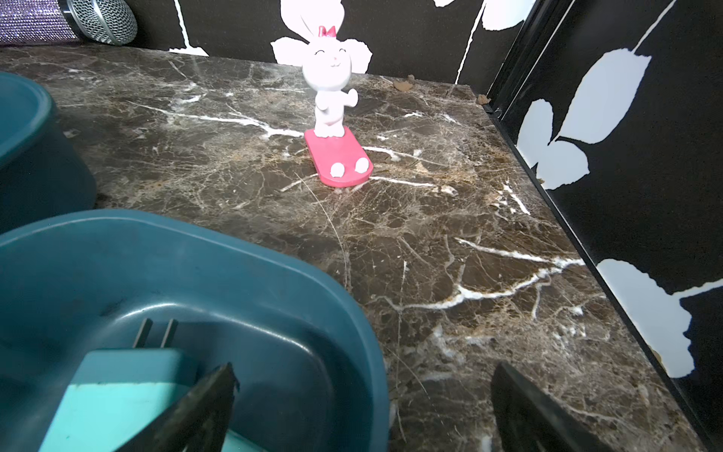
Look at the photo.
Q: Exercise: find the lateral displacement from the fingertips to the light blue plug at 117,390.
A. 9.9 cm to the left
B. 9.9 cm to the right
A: A.
